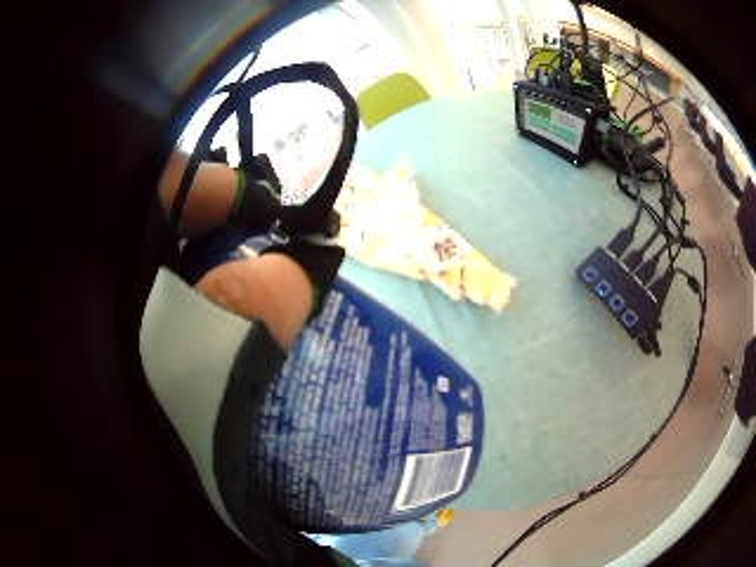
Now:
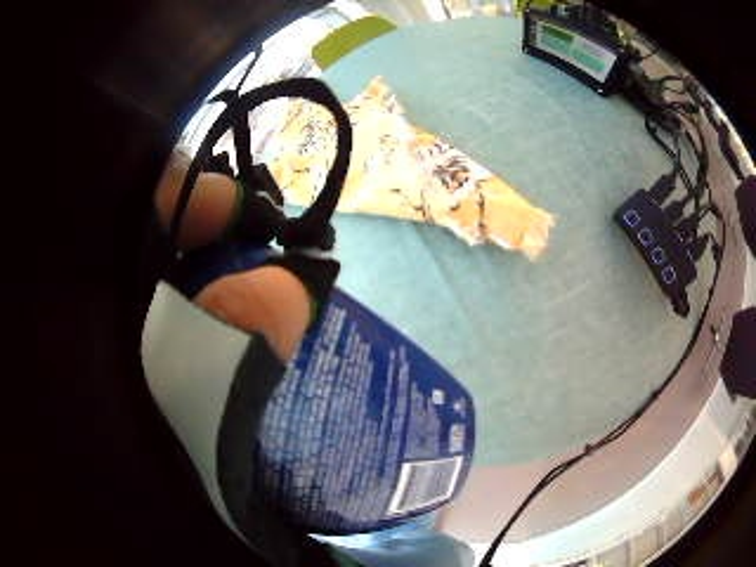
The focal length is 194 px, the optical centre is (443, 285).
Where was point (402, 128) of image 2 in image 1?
[417, 209]
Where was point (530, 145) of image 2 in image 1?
[509, 224]
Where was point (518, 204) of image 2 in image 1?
[489, 270]
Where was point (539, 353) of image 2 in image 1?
[511, 393]
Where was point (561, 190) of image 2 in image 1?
[531, 258]
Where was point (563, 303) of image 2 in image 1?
[531, 350]
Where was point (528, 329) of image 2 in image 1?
[499, 372]
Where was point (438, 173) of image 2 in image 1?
[436, 248]
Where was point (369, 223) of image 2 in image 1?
[387, 277]
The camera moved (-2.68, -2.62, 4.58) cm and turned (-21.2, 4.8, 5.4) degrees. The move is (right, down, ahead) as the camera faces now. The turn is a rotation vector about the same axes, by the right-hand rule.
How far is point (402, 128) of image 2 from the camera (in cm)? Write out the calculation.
In image 1: (417, 209)
Lens distortion: too large to triangulate
Depth ≈ 12.3 cm
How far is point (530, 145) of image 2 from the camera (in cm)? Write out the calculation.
In image 1: (509, 224)
Lens distortion: too large to triangulate
Depth ≈ 13.2 cm
